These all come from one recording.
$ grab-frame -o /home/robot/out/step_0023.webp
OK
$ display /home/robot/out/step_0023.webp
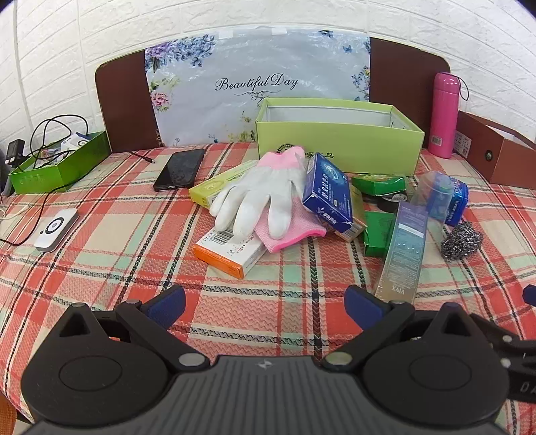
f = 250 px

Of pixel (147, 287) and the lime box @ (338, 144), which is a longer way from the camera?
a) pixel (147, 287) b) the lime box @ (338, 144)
b
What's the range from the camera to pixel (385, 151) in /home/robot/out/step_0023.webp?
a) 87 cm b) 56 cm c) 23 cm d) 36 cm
d
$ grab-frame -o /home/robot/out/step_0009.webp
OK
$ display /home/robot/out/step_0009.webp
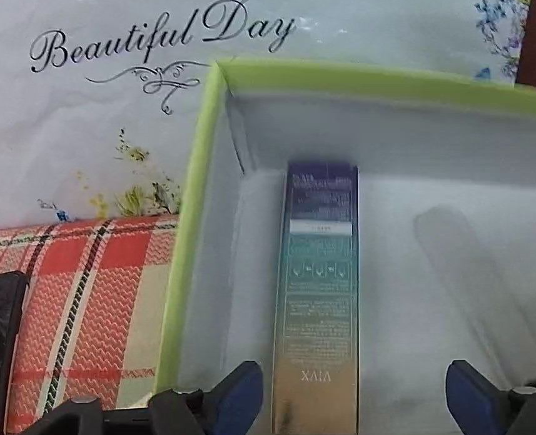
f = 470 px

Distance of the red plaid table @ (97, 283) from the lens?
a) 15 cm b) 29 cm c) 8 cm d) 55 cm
b
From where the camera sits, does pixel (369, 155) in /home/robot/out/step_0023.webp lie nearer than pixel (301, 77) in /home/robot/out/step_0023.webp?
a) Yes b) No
a
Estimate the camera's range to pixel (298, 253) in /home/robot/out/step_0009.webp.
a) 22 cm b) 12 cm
a
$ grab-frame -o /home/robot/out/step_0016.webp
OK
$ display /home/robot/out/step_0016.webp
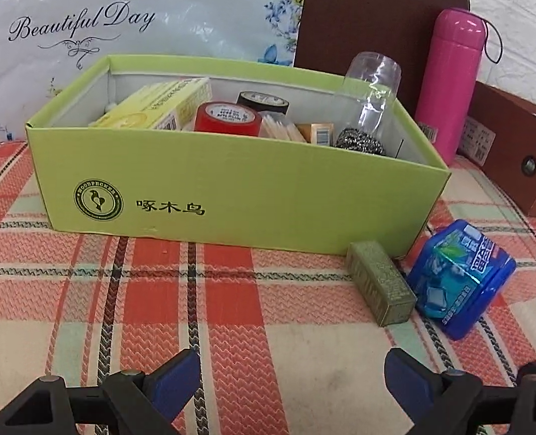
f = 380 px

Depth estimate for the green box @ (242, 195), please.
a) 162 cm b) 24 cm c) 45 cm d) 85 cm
b
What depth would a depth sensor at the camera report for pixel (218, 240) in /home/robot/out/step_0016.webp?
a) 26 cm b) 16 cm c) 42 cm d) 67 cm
a
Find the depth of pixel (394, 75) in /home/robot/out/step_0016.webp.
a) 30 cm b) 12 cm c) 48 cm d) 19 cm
a
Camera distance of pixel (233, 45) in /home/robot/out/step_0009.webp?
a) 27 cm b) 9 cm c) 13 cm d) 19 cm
a
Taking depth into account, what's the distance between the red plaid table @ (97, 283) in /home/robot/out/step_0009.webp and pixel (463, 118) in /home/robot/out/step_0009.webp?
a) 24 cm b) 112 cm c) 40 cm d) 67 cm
a
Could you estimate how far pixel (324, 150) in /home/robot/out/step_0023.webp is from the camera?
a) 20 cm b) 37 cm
b
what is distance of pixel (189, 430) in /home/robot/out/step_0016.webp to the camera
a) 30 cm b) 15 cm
b
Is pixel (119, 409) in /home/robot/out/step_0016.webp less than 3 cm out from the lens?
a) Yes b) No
b
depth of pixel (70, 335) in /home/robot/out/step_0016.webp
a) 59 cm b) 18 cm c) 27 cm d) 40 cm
b
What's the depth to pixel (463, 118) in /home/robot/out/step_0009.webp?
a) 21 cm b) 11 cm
a
